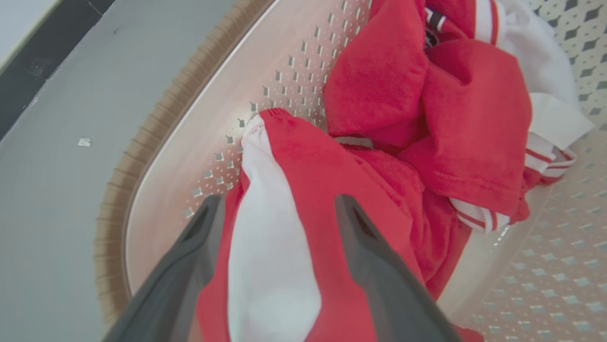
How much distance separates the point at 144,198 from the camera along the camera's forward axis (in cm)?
11.0

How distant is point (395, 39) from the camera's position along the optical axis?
0.154 metres

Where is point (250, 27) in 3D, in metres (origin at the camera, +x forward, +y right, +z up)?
(0.123, -0.023, 0.063)

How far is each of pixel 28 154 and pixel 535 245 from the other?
19.05 inches

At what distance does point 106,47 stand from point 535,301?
17.78 inches

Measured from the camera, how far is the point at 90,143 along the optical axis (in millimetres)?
278

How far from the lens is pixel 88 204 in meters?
0.262

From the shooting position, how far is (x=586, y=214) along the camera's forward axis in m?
0.172

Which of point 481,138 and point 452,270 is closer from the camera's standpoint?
point 481,138

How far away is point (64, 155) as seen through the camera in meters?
0.278

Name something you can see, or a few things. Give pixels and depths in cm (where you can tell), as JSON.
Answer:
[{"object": "basket wall", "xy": [287, 51], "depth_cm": 15.4}, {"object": "clothing", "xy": [287, 239]}]

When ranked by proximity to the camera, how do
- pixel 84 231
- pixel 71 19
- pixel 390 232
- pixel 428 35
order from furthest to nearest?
pixel 71 19 > pixel 84 231 > pixel 428 35 > pixel 390 232

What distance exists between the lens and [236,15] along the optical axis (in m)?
0.117

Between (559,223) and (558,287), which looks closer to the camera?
(558,287)

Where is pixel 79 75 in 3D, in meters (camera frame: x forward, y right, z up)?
(0.300, -0.256, 0.110)

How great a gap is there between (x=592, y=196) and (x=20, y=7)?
509 millimetres

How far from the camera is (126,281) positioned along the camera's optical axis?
0.325 feet

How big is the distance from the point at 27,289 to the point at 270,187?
0.319 meters
